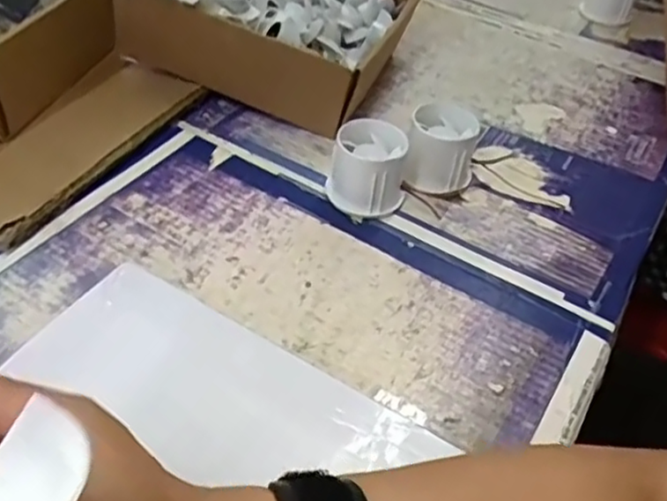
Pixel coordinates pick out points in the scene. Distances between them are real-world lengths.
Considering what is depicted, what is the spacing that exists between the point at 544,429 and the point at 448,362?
67 mm

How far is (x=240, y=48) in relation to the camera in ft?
1.713

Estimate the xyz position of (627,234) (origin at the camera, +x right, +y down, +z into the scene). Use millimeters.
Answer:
(224, -12, 501)

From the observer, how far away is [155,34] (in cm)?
53.8

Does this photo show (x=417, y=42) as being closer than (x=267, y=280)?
No

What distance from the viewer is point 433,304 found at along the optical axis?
0.435 m

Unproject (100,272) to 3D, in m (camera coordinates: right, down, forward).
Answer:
(-0.150, 0.014, 0.434)

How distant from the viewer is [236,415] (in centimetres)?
36.5

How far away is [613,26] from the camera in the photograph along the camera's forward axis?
2.388 ft

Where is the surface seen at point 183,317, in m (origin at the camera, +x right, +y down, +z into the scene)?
(-0.091, 0.041, 0.409)

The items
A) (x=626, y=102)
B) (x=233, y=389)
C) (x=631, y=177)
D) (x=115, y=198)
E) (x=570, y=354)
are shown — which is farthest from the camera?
(x=626, y=102)

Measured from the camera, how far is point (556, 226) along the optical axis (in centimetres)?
49.4

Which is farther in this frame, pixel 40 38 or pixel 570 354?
pixel 40 38

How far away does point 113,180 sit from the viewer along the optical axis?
0.488 m

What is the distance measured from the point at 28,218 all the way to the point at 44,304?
0.218ft

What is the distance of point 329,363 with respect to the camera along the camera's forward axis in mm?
398

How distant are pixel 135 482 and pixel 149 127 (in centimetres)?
35.1

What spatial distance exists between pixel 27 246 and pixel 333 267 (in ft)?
0.658

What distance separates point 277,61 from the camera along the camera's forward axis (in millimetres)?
519

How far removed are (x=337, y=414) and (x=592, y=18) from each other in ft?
1.926

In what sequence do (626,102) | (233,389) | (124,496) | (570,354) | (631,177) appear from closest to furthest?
(124,496) → (233,389) → (570,354) → (631,177) → (626,102)

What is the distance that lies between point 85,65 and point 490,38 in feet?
1.337

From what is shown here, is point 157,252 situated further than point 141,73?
No
